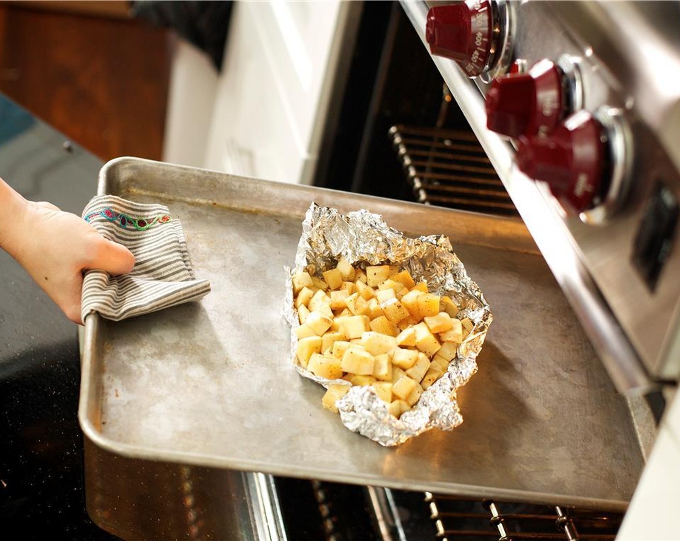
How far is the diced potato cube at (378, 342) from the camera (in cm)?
88.2
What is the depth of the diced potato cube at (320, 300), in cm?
93.7
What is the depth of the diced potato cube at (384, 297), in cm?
95.2
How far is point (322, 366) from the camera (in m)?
0.859
